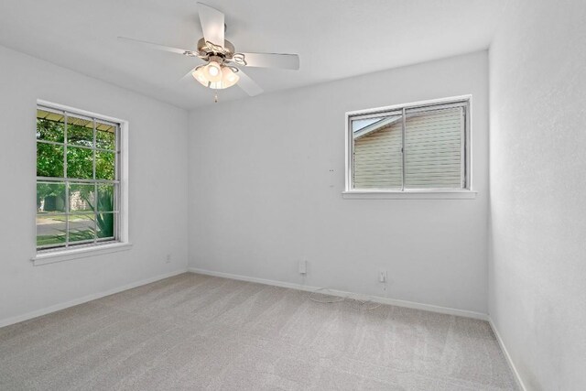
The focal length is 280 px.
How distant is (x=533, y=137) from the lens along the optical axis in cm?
155

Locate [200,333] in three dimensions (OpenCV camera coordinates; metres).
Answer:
(-0.81, 1.20, 2.47)

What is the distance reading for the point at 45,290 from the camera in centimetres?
288

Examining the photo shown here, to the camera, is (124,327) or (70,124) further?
(70,124)

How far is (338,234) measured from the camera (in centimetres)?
339

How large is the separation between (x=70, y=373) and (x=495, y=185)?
3.50m

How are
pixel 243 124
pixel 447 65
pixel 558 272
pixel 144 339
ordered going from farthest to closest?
pixel 243 124 > pixel 447 65 > pixel 144 339 > pixel 558 272

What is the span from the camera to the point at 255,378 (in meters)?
1.86

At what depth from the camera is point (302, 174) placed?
361cm

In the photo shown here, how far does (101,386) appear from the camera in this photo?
1.77 metres

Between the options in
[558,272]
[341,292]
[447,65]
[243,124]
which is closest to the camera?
[558,272]

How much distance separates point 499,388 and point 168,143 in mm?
4461

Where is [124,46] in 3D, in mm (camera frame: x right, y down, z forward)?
(-1551, -1378, 2619)

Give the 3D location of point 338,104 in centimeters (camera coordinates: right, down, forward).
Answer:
(54, -108, 338)

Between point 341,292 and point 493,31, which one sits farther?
point 341,292

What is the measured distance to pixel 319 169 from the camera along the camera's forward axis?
11.5 ft

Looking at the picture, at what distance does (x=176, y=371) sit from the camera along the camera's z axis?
1.93 meters

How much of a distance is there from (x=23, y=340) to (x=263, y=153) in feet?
9.72

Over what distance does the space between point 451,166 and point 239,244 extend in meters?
2.85

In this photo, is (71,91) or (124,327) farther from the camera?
(71,91)

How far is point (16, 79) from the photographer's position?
2.69m

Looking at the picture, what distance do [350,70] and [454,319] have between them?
108 inches

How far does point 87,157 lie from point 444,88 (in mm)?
4079
